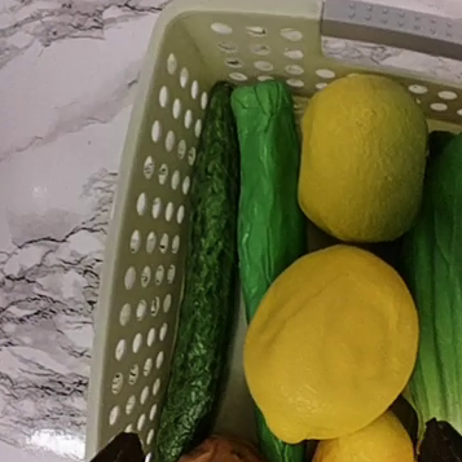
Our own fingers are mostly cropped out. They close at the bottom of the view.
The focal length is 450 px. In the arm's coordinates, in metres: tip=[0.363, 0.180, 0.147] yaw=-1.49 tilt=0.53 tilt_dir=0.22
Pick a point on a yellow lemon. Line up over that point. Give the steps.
Yellow lemon: at (330, 346)
Spot straight below the gripper: (289, 388)
Error right in the picture: about 0.015 m
Error up in the picture: about 0.015 m
Picture right, in the arm's axes = (cos(yaw), sin(yaw)) = (cos(-1.49), sin(-1.49)) = (0.081, -0.997)
Picture up, in the arm's axes = (-sin(yaw), cos(yaw)) = (0.997, 0.081)
Move = error right * picture right + error up * picture up = 0.015 * (0.081, -0.997) + 0.015 * (0.997, 0.081) = (0.016, -0.014) m
Goal = tip + move = (0.363, 0.180) + (0.016, -0.014) = (0.379, 0.166) m
Distance to move = sqrt(0.016^2 + (-0.014)^2) = 0.021 m
Lined up before the move (within 0.02 m)? 0.021 >= 0.02, so no
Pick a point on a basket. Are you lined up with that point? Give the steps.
Basket: at (245, 38)
Spot straight below the gripper: (289, 388)
Error right in the picture: about -0.018 m
Error up in the picture: about 0.140 m
Picture right, in the arm's axes = (cos(yaw), sin(yaw)) = (cos(-1.49), sin(-1.49)) = (0.081, -0.997)
Picture up, in the arm's axes = (-sin(yaw), cos(yaw)) = (0.997, 0.081)
Move = error right * picture right + error up * picture up = -0.018 * (0.081, -0.997) + 0.140 * (0.997, 0.081) = (0.138, 0.029) m
Goal = tip + move = (0.363, 0.180) + (0.138, 0.029) = (0.501, 0.209) m
Distance to move = sqrt(0.138^2 + 0.029^2) = 0.141 m
Lined up (within 0.02 m)? 0.141 >= 0.02, so no
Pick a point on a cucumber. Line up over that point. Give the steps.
Cucumber: at (207, 307)
Spot straight below the gripper: (289, 388)
Error right in the picture: about -0.040 m
Error up in the picture: about 0.023 m
Picture right, in the arm's axes = (cos(yaw), sin(yaw)) = (cos(-1.49), sin(-1.49)) = (0.081, -0.997)
Picture up, in the arm's axes = (-sin(yaw), cos(yaw)) = (0.997, 0.081)
Move = error right * picture right + error up * picture up = -0.040 * (0.081, -0.997) + 0.023 * (0.997, 0.081) = (0.020, 0.042) m
Goal = tip + move = (0.363, 0.180) + (0.020, 0.042) = (0.383, 0.222) m
Distance to move = sqrt(0.020^2 + 0.042^2) = 0.047 m
Lined up before the move (within 0.02 m)? 0.047 >= 0.02, so no
